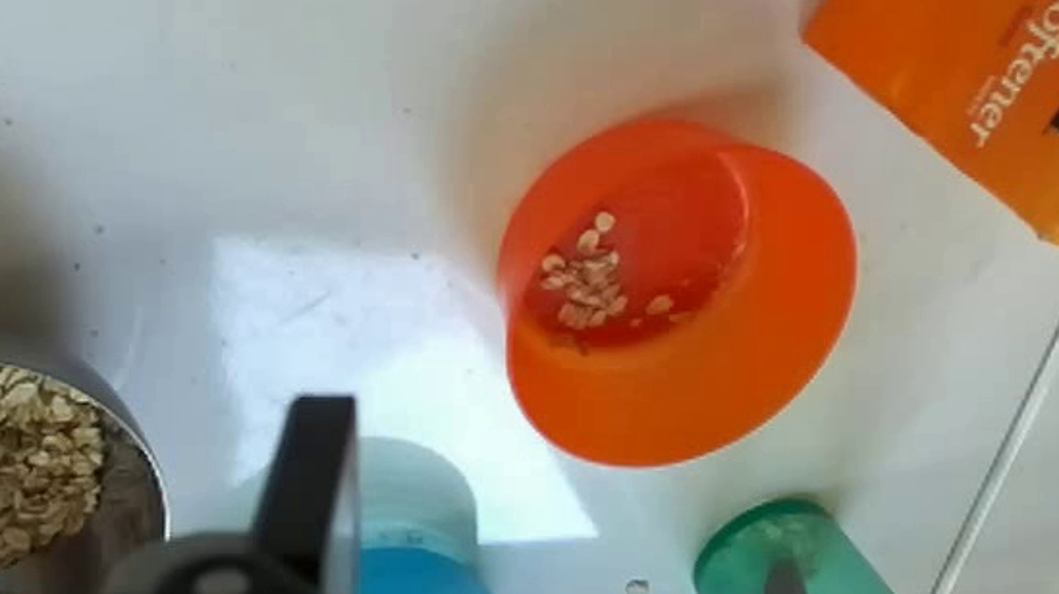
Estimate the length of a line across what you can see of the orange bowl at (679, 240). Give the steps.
Actual size ≈ 11.5 cm
Edge pixels: (677, 120), (677, 461)
Size in pixels = 461 − 120 = 341 px
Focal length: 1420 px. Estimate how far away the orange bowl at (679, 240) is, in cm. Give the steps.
Distance = focal length × actual size / size in pixels = 1420 × 11.5 / 341 = 47.9 cm
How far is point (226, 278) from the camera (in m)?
0.448
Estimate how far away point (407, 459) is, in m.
0.508
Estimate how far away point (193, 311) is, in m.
0.451
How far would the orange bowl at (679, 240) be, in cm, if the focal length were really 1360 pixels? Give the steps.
Distance = focal length × actual size / size in pixels = 1360 × 11.5 / 341 = 45.9 cm
